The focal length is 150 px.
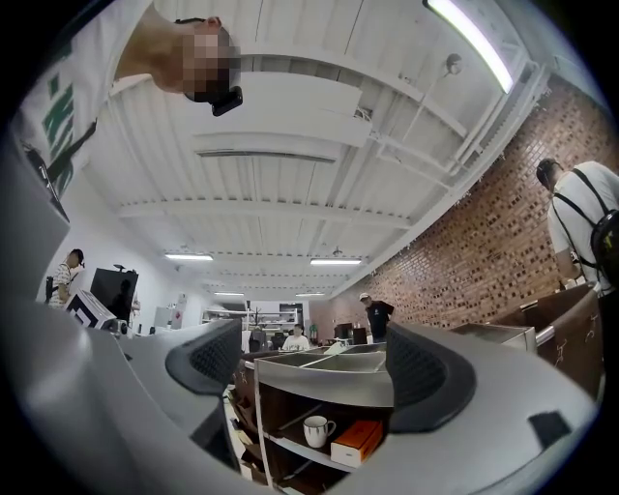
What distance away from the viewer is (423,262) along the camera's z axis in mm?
2349

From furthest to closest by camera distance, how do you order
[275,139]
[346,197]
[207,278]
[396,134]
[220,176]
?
[207,278], [346,197], [220,176], [396,134], [275,139]

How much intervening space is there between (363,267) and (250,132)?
164.39 inches

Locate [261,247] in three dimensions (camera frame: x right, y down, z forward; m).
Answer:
(-1.154, -0.018, 3.319)

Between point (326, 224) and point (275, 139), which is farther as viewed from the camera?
point (326, 224)

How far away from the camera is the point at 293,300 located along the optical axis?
477.7 centimetres

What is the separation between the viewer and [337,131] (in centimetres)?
107.0

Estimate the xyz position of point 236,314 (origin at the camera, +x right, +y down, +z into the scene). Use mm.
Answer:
(-2623, 2328, 4577)

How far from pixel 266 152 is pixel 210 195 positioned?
1315 mm

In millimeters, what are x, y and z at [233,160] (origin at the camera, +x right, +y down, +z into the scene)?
(-948, -1091, 1510)

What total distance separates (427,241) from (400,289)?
3.899 feet

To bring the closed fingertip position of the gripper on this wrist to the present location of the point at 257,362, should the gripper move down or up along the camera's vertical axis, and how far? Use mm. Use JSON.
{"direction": "down", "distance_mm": 354}

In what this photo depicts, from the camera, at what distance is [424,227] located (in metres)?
2.325

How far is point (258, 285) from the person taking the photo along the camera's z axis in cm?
454.9

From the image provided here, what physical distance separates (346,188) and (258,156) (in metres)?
1.313

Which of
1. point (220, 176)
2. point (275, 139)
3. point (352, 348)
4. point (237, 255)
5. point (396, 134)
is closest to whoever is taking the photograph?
point (352, 348)

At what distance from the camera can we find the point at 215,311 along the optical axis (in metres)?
4.370

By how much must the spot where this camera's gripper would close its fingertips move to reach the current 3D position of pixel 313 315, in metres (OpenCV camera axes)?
(0.116, 2.435, 5.039)

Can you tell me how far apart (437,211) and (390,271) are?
171.5 centimetres

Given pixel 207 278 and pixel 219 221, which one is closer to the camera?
pixel 219 221

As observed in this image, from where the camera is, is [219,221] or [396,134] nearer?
[396,134]

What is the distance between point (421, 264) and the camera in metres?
2.383

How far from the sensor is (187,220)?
7.560 ft

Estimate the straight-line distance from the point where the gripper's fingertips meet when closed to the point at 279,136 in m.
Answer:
1.497

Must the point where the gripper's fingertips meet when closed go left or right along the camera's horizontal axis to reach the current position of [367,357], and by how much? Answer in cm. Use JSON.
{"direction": "right", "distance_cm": 20.7}

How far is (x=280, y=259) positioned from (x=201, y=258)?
1820 millimetres

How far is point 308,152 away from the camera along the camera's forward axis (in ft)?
4.094
